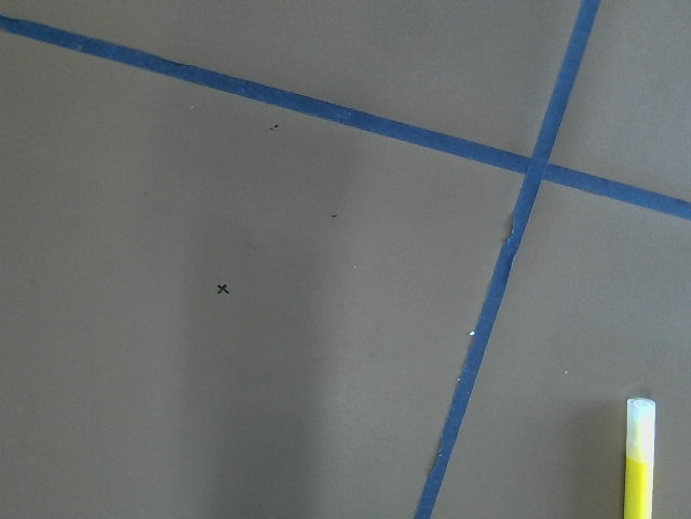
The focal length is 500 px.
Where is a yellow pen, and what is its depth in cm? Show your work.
Pixel: (639, 408)
Edge pixels: (626, 458), (653, 459)
Size in the image = √((653 - 626)² + (459 - 458)²) = 27 px
Real size ≈ 1.6 cm
Depth = focal length · real size / size in the image = 500 · 1.6 / 27 = 29.6 cm
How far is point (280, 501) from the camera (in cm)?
33.3
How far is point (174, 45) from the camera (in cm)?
30.1
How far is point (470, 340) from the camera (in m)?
0.314
